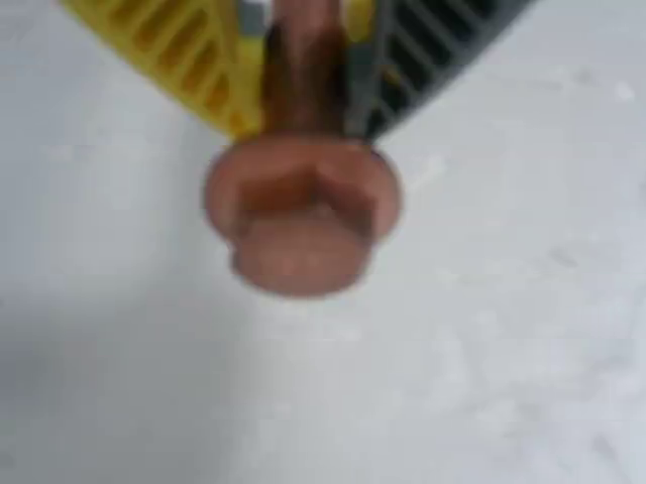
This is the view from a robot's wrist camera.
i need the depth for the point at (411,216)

approximately 0.16 m

